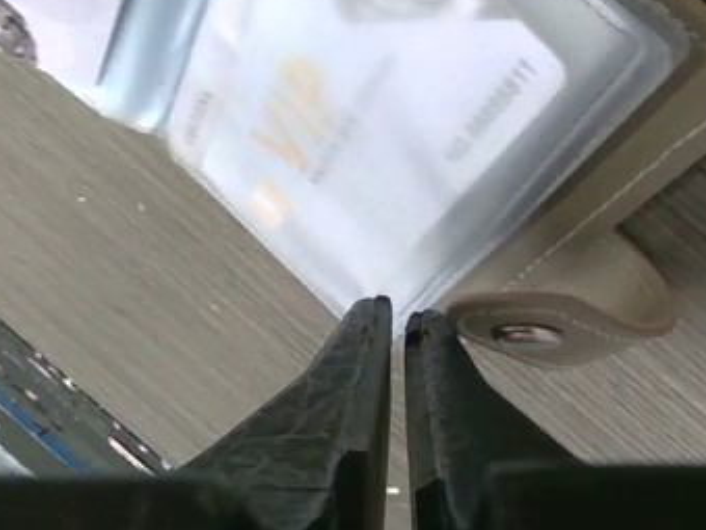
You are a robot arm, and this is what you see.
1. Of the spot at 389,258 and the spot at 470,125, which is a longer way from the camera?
It would be the spot at 389,258.
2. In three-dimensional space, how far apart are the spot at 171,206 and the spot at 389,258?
roughly 2.9 inches
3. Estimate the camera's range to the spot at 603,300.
The camera is 5.4 inches from the spot at 603,300.
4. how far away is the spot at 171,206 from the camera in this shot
Close to 8.4 inches.
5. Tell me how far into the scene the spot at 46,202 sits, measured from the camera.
Estimated at 9.7 inches.
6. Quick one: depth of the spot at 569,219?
Looks like 5.3 inches.
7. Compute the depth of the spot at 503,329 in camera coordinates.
Depth: 5.6 inches.
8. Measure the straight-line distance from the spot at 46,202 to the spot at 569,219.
I get 6.4 inches.
